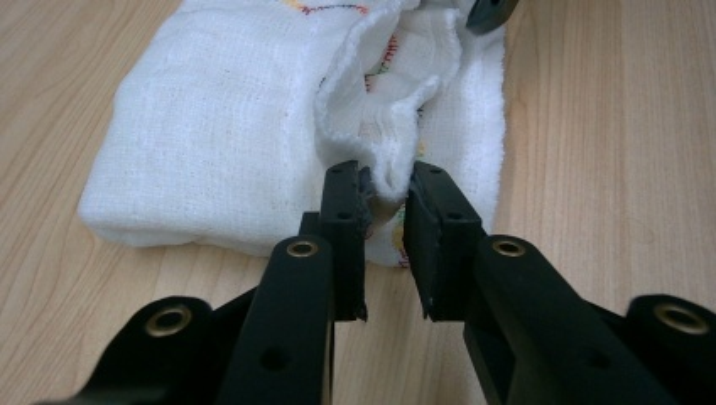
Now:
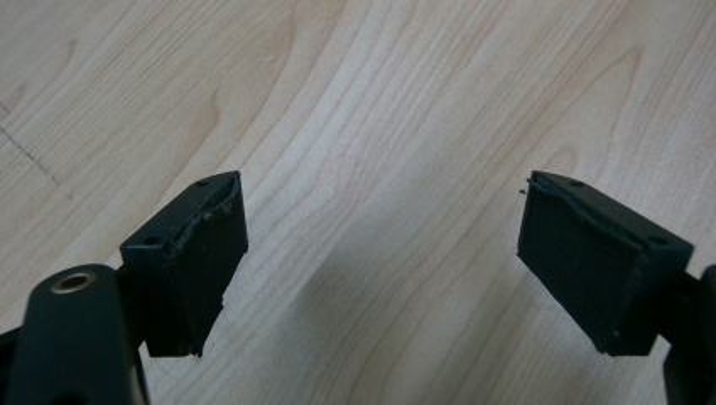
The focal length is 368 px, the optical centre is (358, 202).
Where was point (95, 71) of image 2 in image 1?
out of view
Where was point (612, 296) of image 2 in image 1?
on the gripper
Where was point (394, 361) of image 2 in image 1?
out of view
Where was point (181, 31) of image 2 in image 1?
out of view
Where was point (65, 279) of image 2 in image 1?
on the gripper
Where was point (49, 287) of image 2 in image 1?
on the gripper
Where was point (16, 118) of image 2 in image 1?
out of view
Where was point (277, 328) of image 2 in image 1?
out of view
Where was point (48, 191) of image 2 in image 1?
out of view
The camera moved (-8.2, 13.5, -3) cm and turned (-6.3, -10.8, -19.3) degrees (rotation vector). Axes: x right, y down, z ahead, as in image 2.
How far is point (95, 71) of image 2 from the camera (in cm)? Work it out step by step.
Match in image 1: out of view, so can't triangulate
Depth ≈ 17.5 cm
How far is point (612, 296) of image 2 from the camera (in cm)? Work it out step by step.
Match in image 1: it moves with the camera, so can't triangulate
Depth ≈ 6.9 cm
